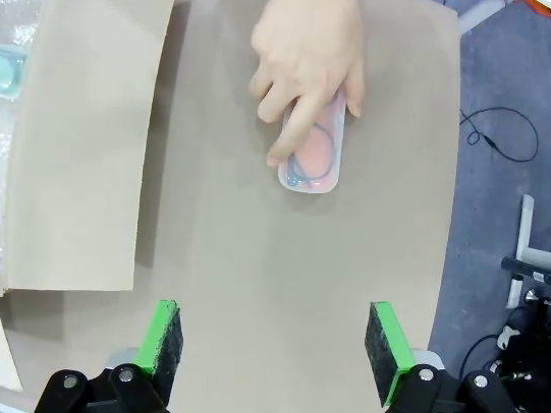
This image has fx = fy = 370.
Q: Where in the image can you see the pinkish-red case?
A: 315,157
